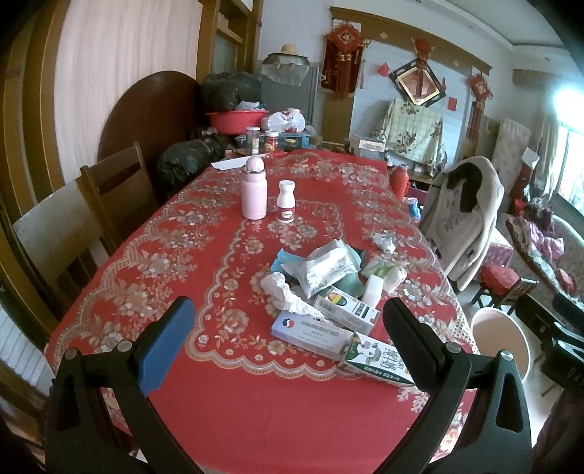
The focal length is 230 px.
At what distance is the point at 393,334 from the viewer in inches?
3.68

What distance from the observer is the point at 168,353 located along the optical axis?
0.077m

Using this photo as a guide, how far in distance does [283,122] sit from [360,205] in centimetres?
91.3

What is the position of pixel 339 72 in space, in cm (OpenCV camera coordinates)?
(61.2, -200.8, 213.8)

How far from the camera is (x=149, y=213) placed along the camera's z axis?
0.935 m

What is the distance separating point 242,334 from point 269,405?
0.121m

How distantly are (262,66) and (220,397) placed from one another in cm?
225.5

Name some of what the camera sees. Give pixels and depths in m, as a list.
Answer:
- red floral tablecloth (190,255): 0.460 m
- plastic packet (325,268): 0.378 m
- red basin (234,120): 1.307 m
- white bottle (285,206): 0.572 m
- pink flask (254,195): 0.560 m
- crumpled tissue (285,292): 0.334 m

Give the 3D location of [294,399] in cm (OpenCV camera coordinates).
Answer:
(0.6, 21.1, 24.0)

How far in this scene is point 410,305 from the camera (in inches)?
14.98

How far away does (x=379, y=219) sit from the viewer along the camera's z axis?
2.168 ft

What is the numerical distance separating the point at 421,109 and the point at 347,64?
1103mm

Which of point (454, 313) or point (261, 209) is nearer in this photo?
point (454, 313)

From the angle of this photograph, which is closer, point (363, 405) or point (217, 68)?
point (363, 405)

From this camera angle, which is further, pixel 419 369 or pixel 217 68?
pixel 217 68

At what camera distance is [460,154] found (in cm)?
248.1

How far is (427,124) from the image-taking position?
2.274 metres

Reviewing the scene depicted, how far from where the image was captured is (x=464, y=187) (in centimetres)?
72.6
